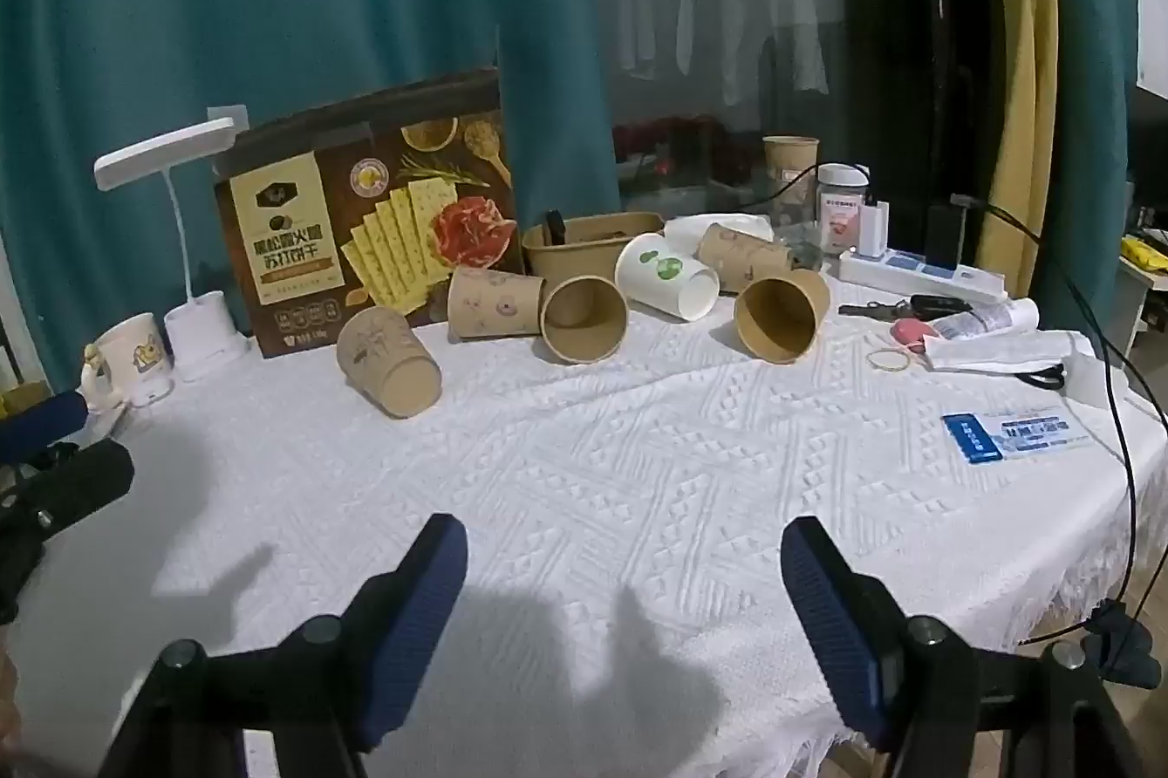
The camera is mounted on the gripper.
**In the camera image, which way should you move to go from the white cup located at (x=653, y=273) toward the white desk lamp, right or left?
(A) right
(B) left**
(B) left

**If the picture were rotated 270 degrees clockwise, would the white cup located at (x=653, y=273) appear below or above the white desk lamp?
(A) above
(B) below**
(A) above

